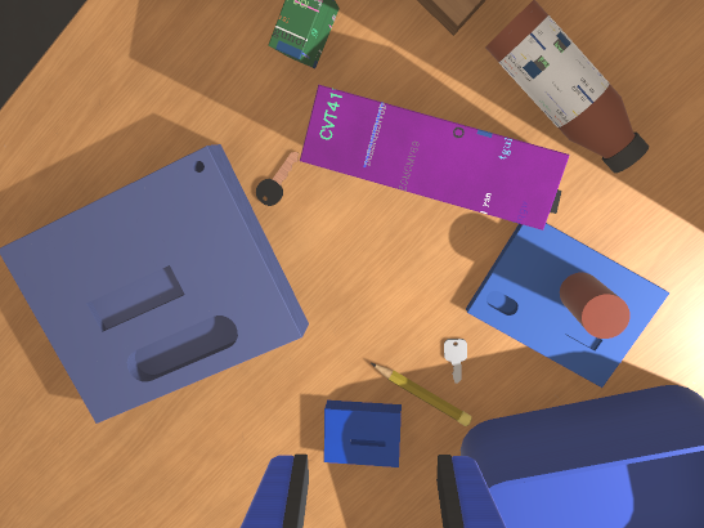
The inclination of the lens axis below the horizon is 76 deg.
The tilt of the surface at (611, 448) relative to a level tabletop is 90 deg.
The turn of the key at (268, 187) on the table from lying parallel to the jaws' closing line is 43 deg.
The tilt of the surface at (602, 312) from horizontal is 0 deg.
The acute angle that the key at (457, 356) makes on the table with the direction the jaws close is 87 deg.
